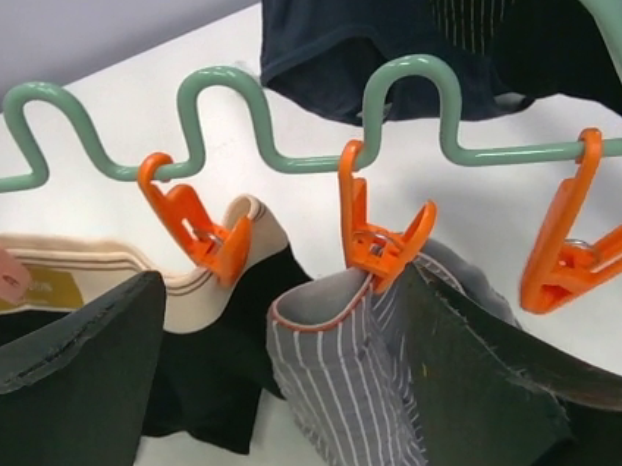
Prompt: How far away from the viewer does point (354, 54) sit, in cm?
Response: Approximately 37.1 cm

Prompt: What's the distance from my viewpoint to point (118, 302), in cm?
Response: Approximately 11.6 cm

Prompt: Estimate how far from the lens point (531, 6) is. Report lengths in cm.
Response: Approximately 20.8 cm

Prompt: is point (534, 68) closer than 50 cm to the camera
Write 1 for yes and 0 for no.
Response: 1

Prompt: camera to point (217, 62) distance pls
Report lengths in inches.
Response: Approximately 25.7 in

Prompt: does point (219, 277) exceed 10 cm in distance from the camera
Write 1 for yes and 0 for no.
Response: 1

